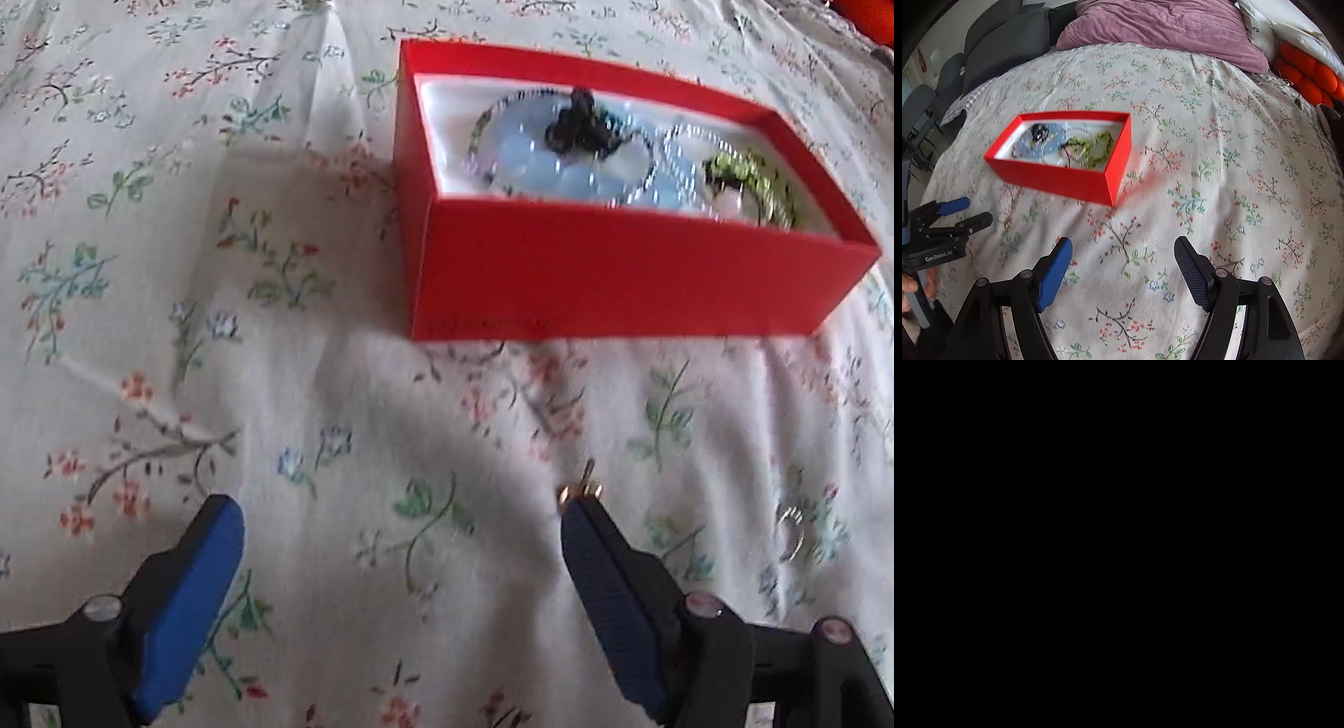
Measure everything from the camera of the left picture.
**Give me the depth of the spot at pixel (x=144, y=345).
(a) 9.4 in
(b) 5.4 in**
(b)

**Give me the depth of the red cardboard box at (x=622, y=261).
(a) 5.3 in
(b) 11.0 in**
(a)

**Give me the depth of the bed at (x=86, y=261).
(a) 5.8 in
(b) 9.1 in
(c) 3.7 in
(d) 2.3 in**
(a)

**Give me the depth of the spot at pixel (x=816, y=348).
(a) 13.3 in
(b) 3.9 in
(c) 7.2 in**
(c)

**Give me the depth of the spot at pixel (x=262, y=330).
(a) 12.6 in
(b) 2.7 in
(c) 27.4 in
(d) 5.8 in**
(d)

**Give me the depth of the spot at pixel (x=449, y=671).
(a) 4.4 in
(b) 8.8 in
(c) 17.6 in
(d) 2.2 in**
(a)

